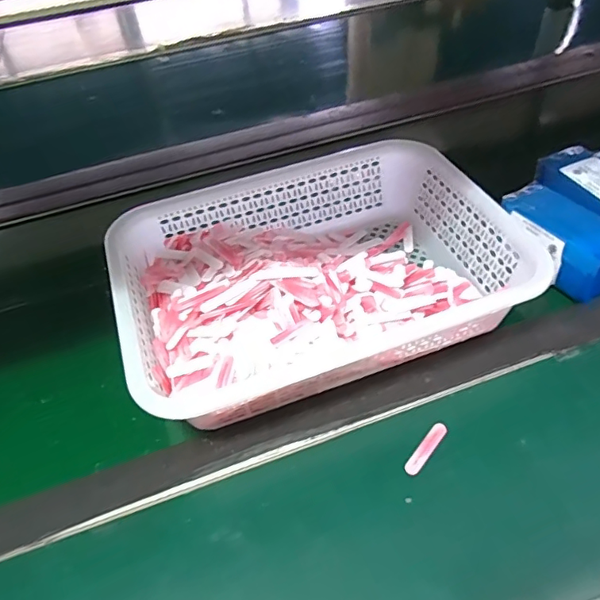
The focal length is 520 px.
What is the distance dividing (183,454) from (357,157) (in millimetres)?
362

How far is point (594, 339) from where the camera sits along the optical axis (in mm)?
471

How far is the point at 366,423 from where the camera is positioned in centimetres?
42.9

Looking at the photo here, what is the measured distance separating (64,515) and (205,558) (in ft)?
0.39

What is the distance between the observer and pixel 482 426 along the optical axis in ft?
1.38

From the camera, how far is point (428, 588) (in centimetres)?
34.4

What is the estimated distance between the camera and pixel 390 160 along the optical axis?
1.923 ft

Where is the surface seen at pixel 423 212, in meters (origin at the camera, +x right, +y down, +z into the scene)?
(0.140, -0.099, 0.588)

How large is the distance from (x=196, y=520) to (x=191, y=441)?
6.8 centimetres

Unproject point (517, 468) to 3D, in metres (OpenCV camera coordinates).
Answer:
(0.165, 0.128, 0.396)

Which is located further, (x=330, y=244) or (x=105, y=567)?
(x=330, y=244)

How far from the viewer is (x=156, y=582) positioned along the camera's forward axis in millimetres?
357

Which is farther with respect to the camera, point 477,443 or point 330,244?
point 330,244

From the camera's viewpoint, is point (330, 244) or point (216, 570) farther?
point (330, 244)

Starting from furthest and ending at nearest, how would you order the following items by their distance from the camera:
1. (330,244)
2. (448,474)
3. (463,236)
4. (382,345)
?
(330,244) → (463,236) → (382,345) → (448,474)

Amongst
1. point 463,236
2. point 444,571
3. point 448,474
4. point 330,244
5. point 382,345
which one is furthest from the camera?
point 330,244

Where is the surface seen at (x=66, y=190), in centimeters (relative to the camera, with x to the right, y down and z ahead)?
(-33.1, -15.5, 73.5)

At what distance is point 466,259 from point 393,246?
0.282 ft

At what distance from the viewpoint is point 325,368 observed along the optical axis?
1.390 feet

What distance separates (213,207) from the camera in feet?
1.82

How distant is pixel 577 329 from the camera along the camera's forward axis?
477mm

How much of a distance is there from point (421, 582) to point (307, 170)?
1.334 ft

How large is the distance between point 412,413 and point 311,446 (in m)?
0.09
